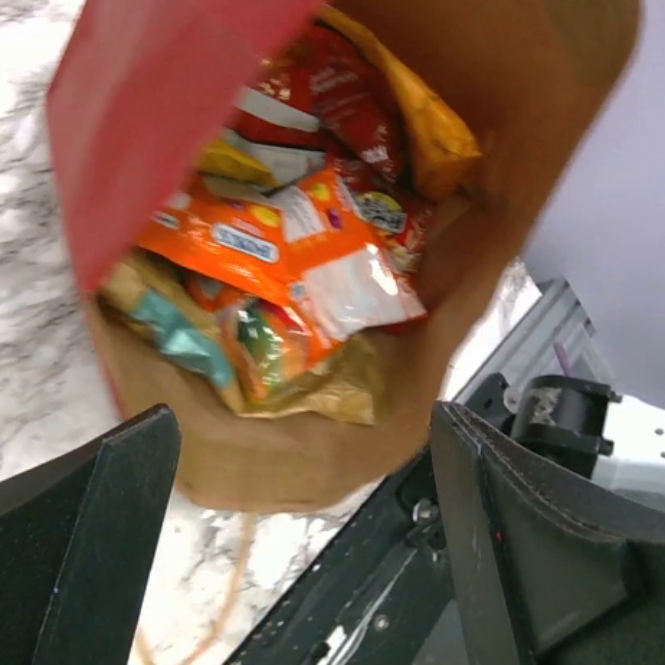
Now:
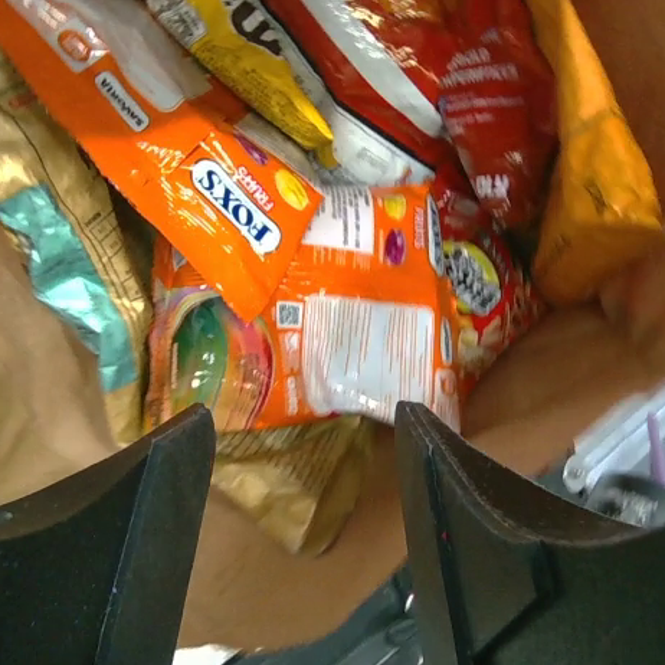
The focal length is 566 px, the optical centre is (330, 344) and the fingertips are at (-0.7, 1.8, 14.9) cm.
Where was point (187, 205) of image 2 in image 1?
[222, 256]
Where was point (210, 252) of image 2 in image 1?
[247, 277]
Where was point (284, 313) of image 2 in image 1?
[295, 291]
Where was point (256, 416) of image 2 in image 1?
[308, 360]
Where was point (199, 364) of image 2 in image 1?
[268, 346]
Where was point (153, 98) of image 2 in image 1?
[178, 206]
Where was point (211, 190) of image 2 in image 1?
[228, 241]
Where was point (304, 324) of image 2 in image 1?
[309, 292]
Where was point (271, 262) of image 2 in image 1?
[279, 266]
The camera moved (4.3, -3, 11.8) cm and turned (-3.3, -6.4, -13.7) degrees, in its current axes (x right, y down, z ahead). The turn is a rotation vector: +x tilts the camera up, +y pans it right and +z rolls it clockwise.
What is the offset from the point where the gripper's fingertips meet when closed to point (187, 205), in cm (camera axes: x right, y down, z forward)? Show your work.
Same point in image 1: (222, 256)
Lens distortion: small
Corrected for the turn = (222, 256) rotated by (3.3, 6.4, 13.7) degrees = (313, 208)
Disparity in x = 313 - 187 = 126 px
Pixels from centre = 313 - 330 = -17 px
Depth = (focal length * move right - pixels from centre * move ahead) / disparity = (566 * 4.3 - (-17) * 11.8) / 126 = (2433.8 - (-200.6)) / 126 = 2634.4 / 126 = 20.9 cm
Right of the camera = (x - centre x) * depth / focal length = (187 - 330) * 20.9 / 566 = -5.3 cm
Down from the camera = (y - centre y) * depth / focal length = (205 - 344) * 20.9 / 566 = -5.1 cm
Offset = (right, down, depth) - fingertips = (-5.3, -5.1, 20.9) - (-0.7, 1.8, 14.9) = (-4.6, -6.9, 6.0) cm
Would the fingertips close on that exact spot? no
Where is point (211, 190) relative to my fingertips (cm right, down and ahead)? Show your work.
Same point in image 1: (228, 241)
Lens distortion: small
Corrected for the turn = (228, 241) rotated by (3.3, 6.4, 13.7) degrees = (322, 195)
Disparity in x = 322 - 211 = 111 px
Pixels from centre = 322 - 330 = -8 px
Depth = (focal length * move right - pixels from centre * move ahead) / disparity = (566 * 4.3 - (-8) * 11.8) / 111 = (2433.8 - (-94.4)) / 111 = 2528.2 / 111 = 22.8 cm
Right of the camera = (x - centre x) * depth / focal length = (211 - 330) * 22.8 / 566 = -4.8 cm
Down from the camera = (y - centre y) * depth / focal length = (190 - 344) * 22.8 / 566 = -6.2 cm
Offset = (right, down, depth) - fingertips = (-4.8, -6.2, 22.8) - (-0.7, 1.8, 14.9) = (-4.1, -8.0, 7.9) cm
Would the fingertips close on that exact spot? no
